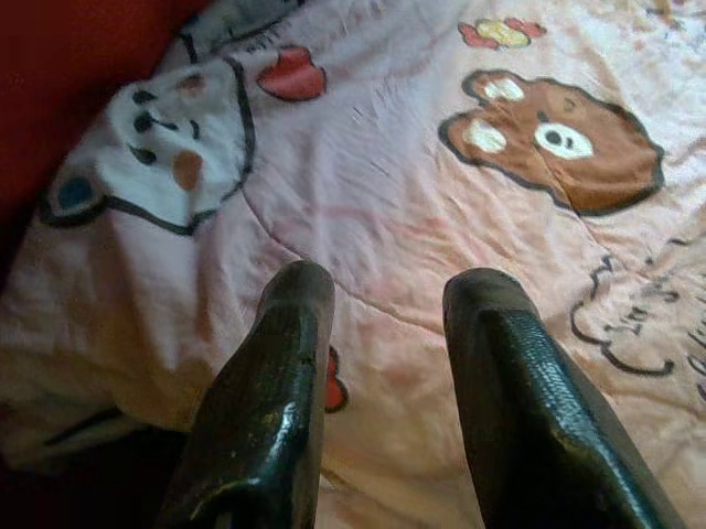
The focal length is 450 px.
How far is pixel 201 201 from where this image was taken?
0.331 m

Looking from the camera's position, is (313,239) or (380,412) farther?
(313,239)

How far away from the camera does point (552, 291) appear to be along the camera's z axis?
0.963 ft

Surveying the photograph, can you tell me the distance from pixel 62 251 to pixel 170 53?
0.296 m

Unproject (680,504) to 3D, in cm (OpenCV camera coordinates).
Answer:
(19.7, 14.3, 26.3)

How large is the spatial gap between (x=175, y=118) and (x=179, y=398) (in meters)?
0.225

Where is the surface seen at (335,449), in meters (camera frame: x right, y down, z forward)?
(-0.009, 0.112, 0.268)

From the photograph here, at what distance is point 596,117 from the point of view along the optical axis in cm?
44.5

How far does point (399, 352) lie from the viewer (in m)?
0.273

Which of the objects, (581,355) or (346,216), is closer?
(581,355)

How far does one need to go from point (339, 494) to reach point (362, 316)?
4.24 inches

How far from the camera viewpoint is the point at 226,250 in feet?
0.997

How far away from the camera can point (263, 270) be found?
0.298m

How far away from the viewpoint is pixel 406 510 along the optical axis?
26.6cm

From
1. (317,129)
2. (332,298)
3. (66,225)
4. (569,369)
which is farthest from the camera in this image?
(317,129)

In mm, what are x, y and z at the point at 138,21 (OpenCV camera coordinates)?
(-189, -217, 399)

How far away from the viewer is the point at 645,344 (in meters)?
0.275

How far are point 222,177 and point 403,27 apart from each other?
0.287 meters

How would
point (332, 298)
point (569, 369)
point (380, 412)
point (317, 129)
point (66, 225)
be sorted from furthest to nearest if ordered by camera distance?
1. point (317, 129)
2. point (66, 225)
3. point (380, 412)
4. point (332, 298)
5. point (569, 369)

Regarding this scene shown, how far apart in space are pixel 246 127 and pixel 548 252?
0.265m

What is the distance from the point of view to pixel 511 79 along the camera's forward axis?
0.476 metres

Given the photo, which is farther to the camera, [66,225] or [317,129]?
[317,129]

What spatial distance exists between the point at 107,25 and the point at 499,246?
1.155 ft
